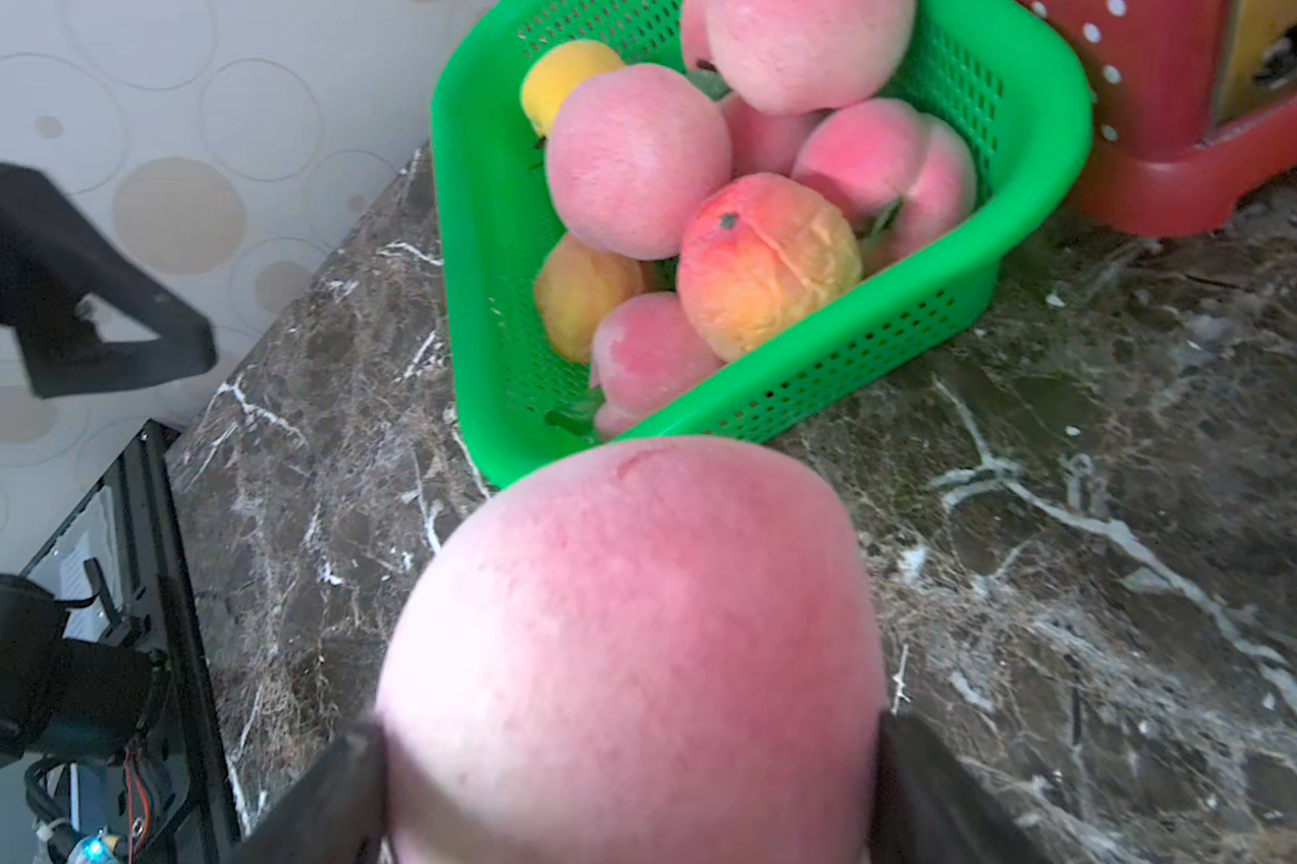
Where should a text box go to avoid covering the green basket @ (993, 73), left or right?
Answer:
left
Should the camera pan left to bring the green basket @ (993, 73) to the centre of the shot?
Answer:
no
